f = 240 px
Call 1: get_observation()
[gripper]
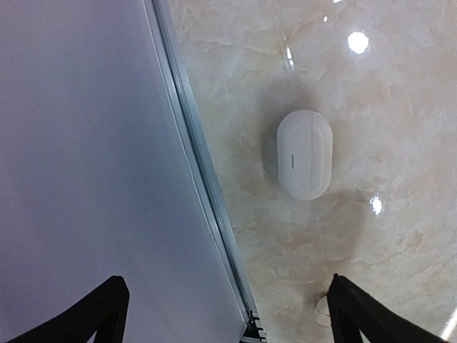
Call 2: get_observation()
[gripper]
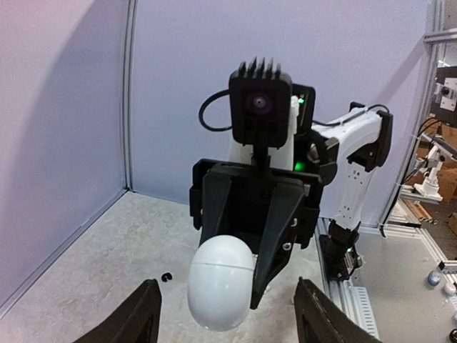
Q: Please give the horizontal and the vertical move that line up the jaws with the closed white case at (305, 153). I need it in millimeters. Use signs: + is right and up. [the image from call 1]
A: (53, 29)
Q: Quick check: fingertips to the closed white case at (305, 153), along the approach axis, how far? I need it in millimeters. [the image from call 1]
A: 87
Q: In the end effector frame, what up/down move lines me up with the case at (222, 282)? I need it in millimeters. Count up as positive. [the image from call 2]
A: 18
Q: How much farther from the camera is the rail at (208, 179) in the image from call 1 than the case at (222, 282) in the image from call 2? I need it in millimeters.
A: 160
